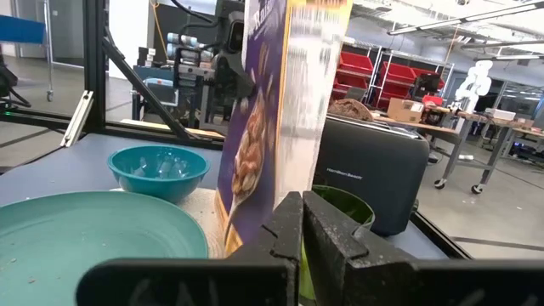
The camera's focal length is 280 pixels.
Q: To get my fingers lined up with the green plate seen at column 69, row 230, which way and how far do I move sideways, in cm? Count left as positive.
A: 25.4
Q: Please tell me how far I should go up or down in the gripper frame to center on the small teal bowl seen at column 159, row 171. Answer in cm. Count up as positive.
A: -14.1
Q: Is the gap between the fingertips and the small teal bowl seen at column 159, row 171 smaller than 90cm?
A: Yes
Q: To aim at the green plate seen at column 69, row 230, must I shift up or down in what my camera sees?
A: down
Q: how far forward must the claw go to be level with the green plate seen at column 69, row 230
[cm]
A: 17.7
